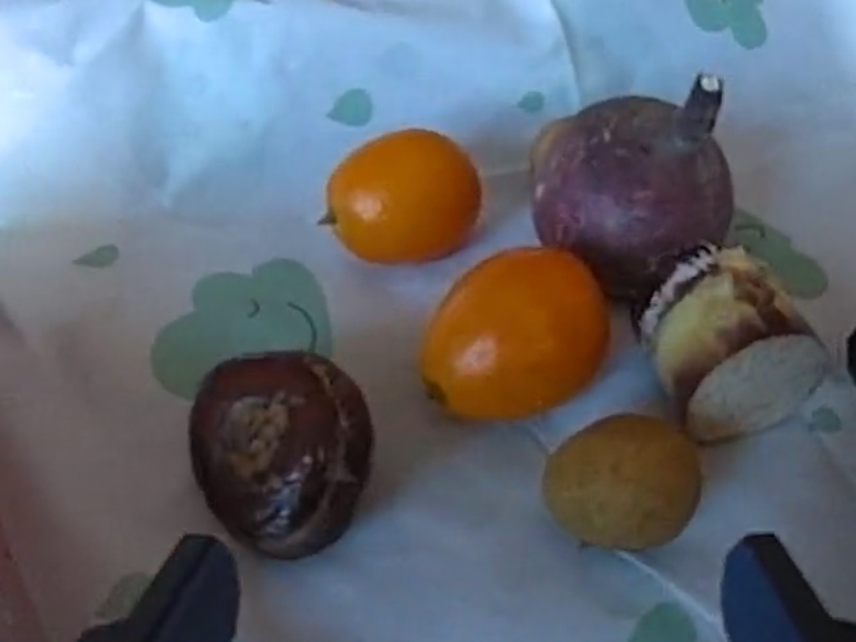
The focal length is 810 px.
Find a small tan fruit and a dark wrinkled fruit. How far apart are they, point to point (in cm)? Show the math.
Small tan fruit: pixel (624, 482), depth ≈ 13.9 cm
Dark wrinkled fruit: pixel (282, 456), depth ≈ 14.1 cm
Offset in the image plane ≈ 6.1 cm
Depth offset = 14.1 - 13.9 = 0.2 cm
Total distance = sqrt(offset in the image plane^2 + depth offset^2) = sqrt(6.1^2 + 0.2^2) = 6.1 cm
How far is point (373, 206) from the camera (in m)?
0.20
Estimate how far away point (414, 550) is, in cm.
15.1
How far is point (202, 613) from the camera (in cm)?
9.4
